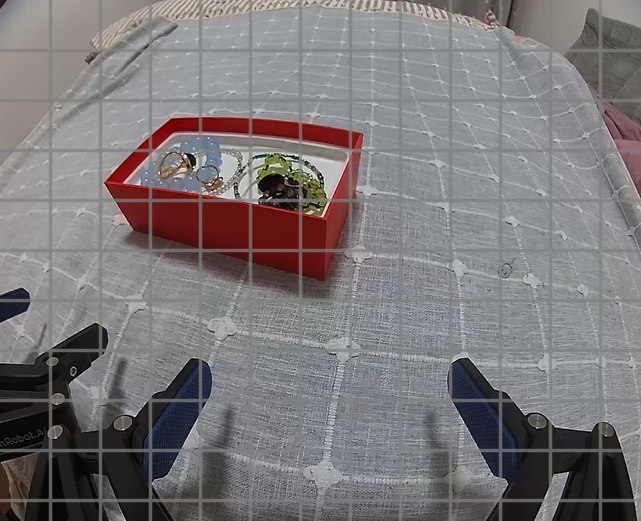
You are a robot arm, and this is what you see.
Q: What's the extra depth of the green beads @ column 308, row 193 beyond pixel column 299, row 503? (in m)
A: Approx. 0.072 m
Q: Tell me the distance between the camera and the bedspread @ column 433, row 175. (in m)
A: Approx. 0.264 m
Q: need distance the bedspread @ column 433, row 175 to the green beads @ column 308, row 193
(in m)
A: Approx. 0.156 m
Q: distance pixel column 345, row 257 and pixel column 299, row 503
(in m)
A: Approx. 0.157 m
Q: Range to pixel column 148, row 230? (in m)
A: Approx. 0.205 m
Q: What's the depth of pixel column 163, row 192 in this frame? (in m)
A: Approx. 0.160 m
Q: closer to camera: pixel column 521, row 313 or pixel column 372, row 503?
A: Pixel column 372, row 503
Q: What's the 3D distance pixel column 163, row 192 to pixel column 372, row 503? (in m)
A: Approx. 0.216 m
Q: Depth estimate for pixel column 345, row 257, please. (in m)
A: Approx. 0.198 m
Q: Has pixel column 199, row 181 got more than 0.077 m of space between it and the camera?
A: Yep
